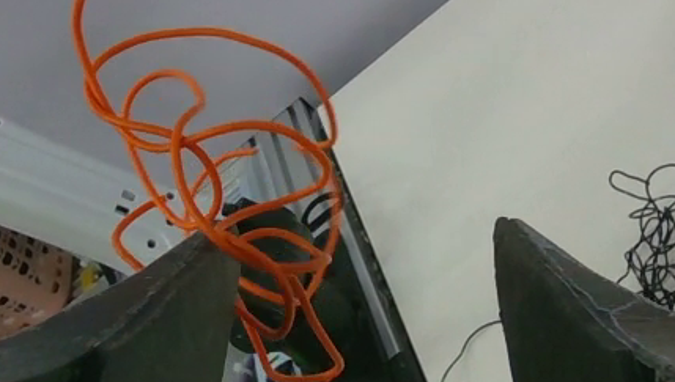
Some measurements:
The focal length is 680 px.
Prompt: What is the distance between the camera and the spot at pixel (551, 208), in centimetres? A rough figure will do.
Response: The depth is 49 cm.

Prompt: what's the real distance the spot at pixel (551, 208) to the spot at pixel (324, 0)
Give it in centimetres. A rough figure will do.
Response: They're about 35 cm apart.

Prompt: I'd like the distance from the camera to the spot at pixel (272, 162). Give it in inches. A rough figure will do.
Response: The camera is 29 in from the spot at pixel (272, 162).

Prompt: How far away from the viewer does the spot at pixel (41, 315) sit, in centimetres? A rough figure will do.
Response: The depth is 83 cm.

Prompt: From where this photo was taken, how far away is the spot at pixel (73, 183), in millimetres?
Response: Close to 410 mm.

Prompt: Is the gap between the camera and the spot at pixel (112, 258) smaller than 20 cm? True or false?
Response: False.

